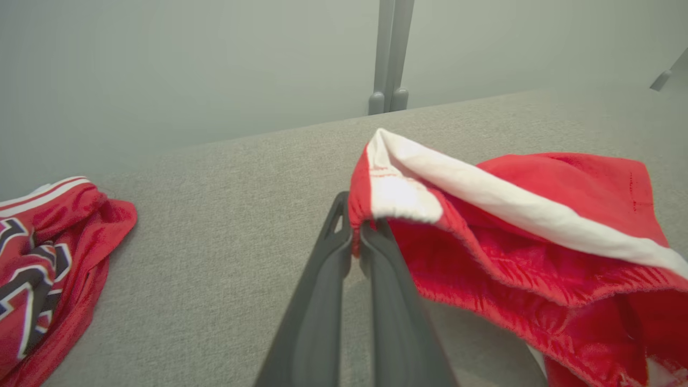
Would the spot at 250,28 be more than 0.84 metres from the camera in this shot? No
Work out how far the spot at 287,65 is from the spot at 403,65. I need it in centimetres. 27.5
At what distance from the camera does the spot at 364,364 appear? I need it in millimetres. 166
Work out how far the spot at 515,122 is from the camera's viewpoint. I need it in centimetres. 35.1
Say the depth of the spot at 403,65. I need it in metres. 0.624
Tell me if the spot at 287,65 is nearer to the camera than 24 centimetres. No
